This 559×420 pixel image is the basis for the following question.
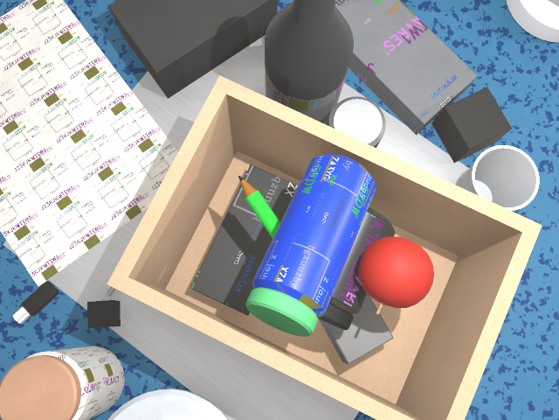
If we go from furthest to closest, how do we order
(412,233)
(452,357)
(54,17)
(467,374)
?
(54,17)
(412,233)
(452,357)
(467,374)

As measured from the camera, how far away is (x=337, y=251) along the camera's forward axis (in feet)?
1.513

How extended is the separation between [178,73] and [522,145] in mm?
402

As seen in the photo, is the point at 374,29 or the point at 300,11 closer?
the point at 300,11

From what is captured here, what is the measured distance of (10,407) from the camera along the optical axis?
466 millimetres

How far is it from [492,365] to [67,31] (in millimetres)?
617

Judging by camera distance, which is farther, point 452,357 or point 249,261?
point 249,261

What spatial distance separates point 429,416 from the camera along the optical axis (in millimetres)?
494

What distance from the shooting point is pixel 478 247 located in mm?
580

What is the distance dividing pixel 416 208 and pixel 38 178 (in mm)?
417

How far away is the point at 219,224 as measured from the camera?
2.128 feet

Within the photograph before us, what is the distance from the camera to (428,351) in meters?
0.587

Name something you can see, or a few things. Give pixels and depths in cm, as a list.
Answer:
- plug (36, 302): 62.1 cm
- jar (62, 385): 47.0 cm

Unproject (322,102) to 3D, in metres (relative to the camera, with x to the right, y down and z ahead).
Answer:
(0.040, -0.099, 0.536)

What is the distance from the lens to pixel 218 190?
2.152ft

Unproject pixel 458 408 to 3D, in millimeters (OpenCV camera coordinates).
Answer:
(139, 154, 454)

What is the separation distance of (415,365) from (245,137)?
0.296 metres

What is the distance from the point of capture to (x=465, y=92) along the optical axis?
0.687 meters
